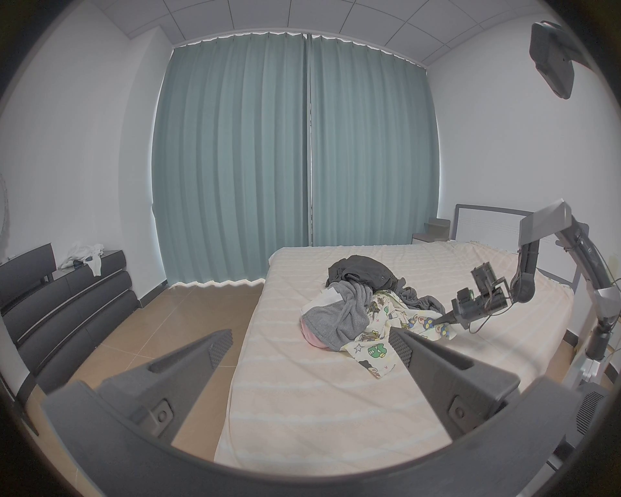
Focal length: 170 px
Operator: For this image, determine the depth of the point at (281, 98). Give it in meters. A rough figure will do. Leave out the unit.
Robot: 1.27
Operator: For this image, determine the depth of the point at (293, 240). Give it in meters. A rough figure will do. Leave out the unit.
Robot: 1.65
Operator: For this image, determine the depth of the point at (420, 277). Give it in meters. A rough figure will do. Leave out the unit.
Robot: 0.79
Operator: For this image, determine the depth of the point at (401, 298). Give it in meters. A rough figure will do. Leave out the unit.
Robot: 0.53
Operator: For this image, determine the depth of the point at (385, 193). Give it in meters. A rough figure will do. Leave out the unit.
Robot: 1.69
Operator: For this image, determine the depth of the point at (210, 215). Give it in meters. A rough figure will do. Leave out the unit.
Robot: 1.48
